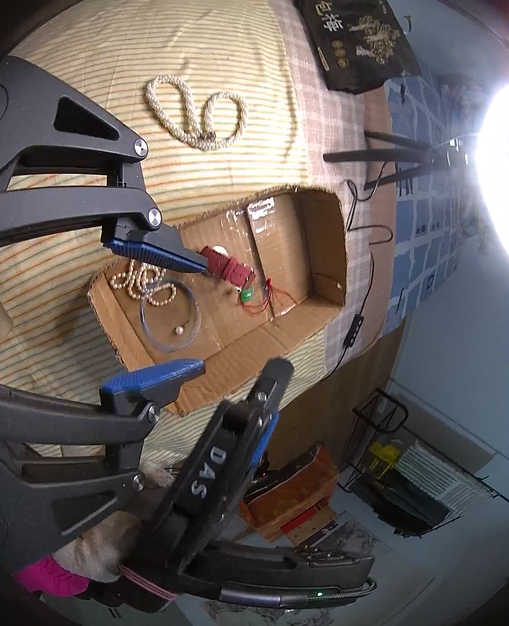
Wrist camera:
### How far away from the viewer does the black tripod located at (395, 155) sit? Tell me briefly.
Approximately 23.2cm.

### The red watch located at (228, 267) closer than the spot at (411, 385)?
yes

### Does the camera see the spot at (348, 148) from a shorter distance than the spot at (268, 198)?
no

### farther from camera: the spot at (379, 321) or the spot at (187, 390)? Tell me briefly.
The spot at (379, 321), by depth.

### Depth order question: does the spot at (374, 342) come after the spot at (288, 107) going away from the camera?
yes

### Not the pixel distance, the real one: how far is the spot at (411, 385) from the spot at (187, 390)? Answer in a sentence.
I get 207.9cm.

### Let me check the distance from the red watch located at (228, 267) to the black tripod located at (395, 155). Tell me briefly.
26.9cm

